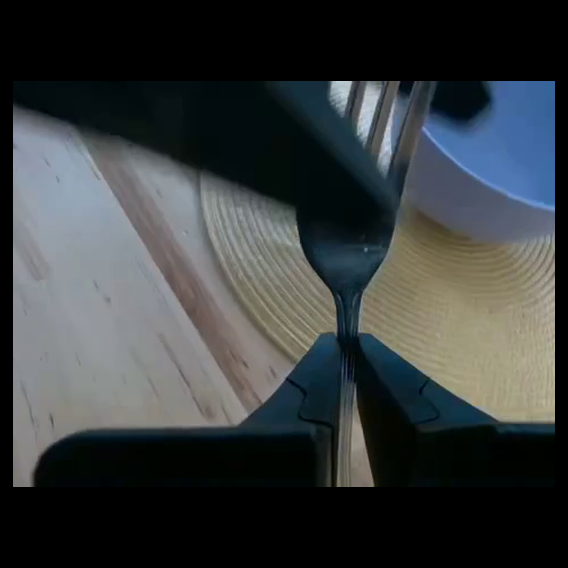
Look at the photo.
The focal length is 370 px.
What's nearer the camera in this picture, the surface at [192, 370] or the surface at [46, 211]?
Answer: the surface at [192, 370]
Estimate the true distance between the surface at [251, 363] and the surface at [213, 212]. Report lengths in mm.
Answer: 101 mm
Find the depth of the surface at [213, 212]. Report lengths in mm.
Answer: 237 mm
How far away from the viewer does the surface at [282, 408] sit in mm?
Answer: 63 mm
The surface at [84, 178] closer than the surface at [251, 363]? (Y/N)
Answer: N
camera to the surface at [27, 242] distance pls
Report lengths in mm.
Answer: 213 mm
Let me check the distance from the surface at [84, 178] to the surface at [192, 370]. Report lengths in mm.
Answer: 143 mm
